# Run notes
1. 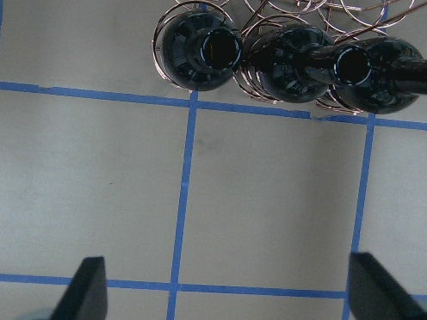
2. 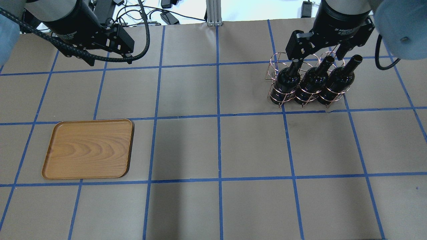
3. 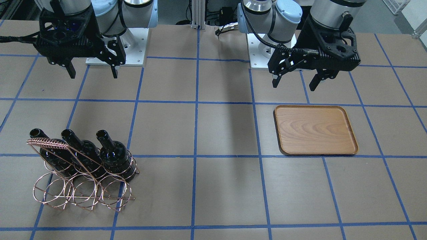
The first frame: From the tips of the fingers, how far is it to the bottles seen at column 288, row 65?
About 0.212 m straight-line.
